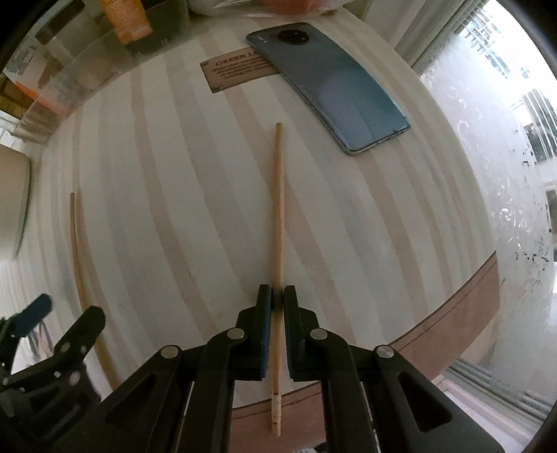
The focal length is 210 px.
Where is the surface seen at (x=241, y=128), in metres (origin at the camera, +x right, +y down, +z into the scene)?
(-0.024, -0.071, 0.127)

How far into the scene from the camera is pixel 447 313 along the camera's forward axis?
0.413ft

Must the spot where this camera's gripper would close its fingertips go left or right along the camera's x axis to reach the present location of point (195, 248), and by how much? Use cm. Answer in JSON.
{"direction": "left", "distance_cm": 5.1}

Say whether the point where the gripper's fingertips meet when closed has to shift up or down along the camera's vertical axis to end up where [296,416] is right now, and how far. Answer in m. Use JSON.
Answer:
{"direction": "down", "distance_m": 0.095}

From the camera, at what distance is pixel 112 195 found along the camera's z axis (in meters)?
0.12

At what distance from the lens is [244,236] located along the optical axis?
4.87 inches

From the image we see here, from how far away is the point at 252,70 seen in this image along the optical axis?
0.13 meters

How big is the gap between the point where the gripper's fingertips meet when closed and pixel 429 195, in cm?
13.0

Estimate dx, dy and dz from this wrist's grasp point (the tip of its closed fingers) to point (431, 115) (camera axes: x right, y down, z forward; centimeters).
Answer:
(13.8, -14.7, 0.5)

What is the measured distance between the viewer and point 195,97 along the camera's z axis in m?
0.13

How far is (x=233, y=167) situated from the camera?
0.13 m

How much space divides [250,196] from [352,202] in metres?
0.06

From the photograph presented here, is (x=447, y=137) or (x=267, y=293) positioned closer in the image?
(x=267, y=293)

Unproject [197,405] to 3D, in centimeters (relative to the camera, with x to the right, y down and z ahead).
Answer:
(-2.1, 4.4, 4.1)

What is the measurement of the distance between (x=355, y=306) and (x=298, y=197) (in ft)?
0.25

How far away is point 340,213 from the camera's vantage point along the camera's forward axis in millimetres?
126

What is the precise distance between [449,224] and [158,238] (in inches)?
8.29

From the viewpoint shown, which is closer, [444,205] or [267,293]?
[267,293]

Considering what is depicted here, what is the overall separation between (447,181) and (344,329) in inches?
5.57

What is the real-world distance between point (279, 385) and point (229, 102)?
194 millimetres

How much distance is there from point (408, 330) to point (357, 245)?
0.254ft

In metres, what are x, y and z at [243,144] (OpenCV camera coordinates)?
(-0.022, -0.059, 0.127)

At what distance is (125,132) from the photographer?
4.88 inches

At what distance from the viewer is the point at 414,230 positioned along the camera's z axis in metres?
0.13
